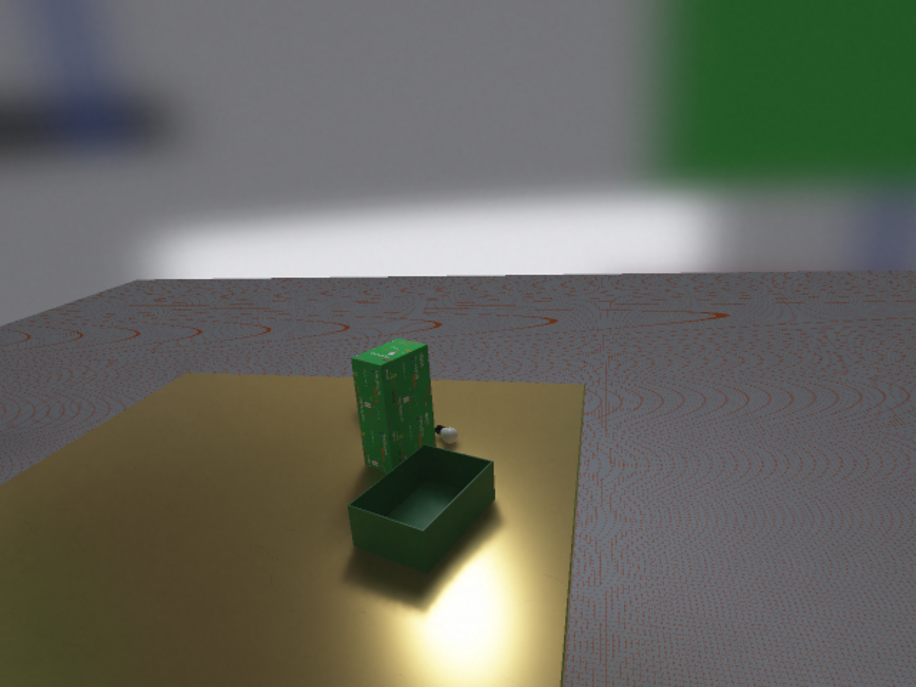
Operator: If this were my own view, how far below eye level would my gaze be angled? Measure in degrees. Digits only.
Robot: 19
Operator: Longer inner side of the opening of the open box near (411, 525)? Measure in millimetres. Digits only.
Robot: 177
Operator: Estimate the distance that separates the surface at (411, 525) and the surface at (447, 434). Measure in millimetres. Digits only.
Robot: 319
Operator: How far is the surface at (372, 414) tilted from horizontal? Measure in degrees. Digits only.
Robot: 90
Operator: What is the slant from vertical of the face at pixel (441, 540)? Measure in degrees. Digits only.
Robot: 0
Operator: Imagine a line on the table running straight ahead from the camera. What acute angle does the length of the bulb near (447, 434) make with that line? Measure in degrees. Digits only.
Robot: 36
